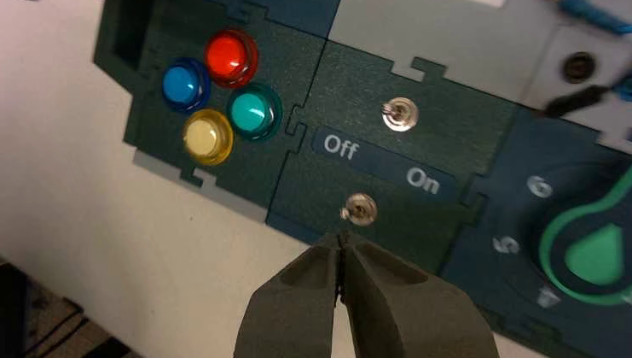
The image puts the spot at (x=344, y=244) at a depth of 12 cm.
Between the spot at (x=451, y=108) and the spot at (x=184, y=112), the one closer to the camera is the spot at (x=451, y=108).
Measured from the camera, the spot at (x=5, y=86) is 37 cm away.
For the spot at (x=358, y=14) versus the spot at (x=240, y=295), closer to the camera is the spot at (x=358, y=14).
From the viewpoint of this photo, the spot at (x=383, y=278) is 9 cm away.
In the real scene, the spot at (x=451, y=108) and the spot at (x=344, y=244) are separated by 10 cm, point to point.
